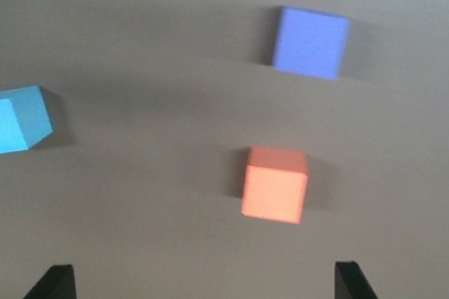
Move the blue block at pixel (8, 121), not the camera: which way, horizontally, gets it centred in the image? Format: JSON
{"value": "right"}
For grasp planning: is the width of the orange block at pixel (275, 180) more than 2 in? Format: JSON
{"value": true}
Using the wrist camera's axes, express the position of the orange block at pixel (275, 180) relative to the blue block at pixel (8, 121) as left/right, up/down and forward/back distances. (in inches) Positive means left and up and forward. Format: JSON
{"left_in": -11.5, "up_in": -2.5, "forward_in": -0.2}
